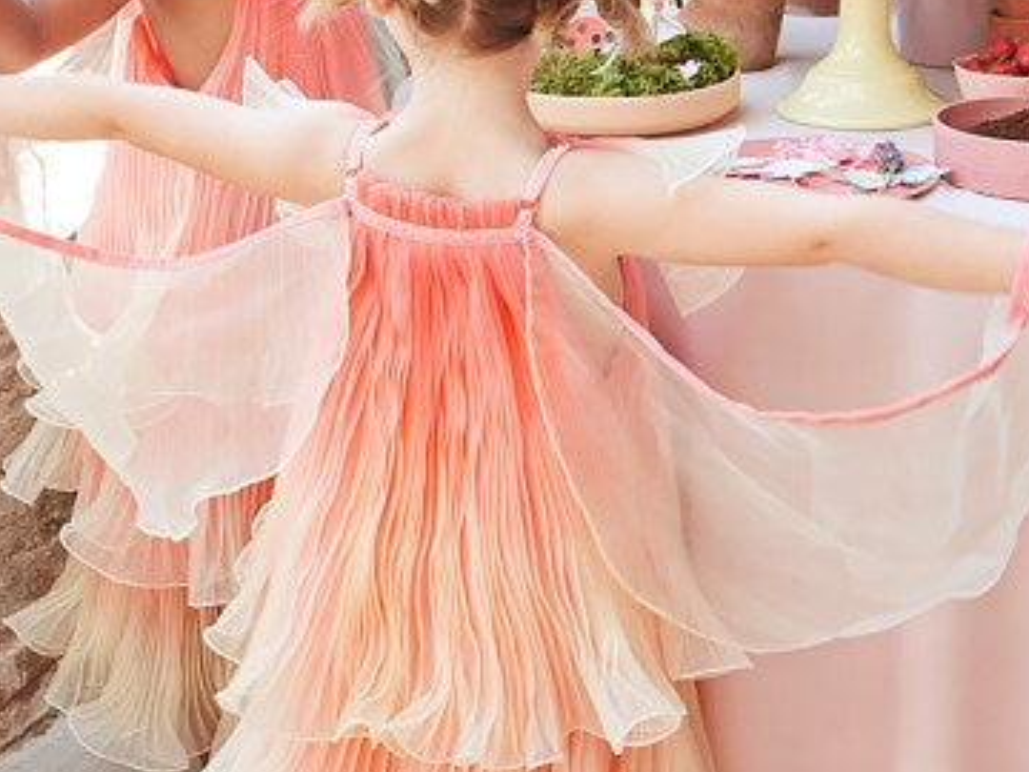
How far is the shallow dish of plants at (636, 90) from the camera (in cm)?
208.4
